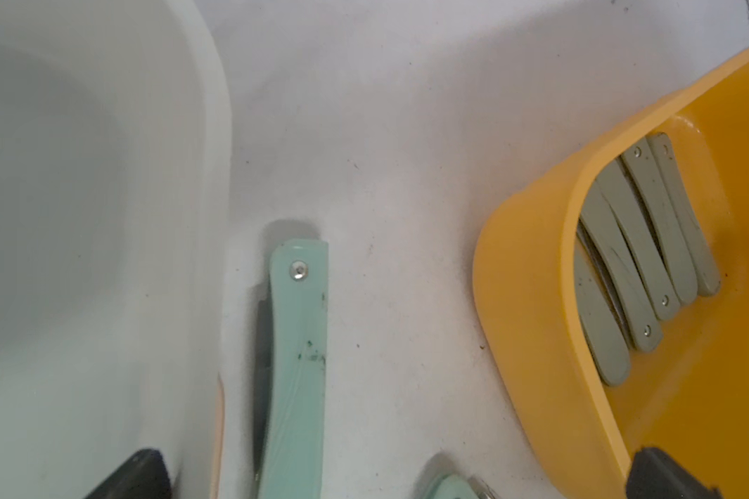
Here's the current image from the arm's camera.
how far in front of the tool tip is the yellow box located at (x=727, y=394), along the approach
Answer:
approx. 5 in
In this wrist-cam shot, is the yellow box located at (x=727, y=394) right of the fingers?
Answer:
yep
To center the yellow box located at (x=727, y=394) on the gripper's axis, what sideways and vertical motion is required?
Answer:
right by 7 in and down by 5 in
